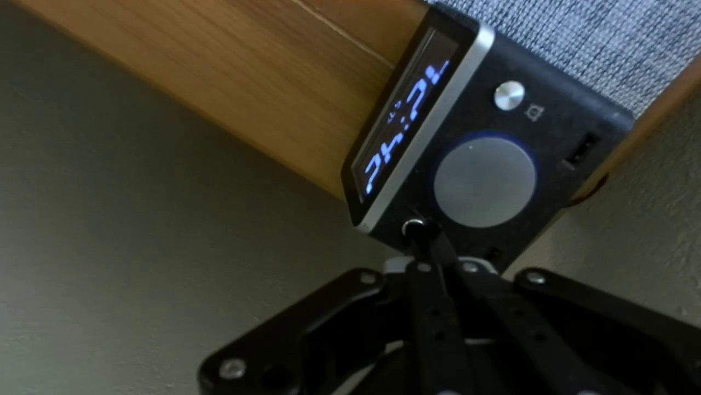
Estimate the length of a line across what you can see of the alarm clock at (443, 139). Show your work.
Real size ~ 10.0 cm
Opposite edges: (378, 101), (559, 208)
Apparent size = sqrt((559 - 378)**2 + (208 - 101)**2) = 210 px
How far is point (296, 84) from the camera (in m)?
0.217
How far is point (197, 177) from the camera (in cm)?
53.7
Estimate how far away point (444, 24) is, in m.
0.170
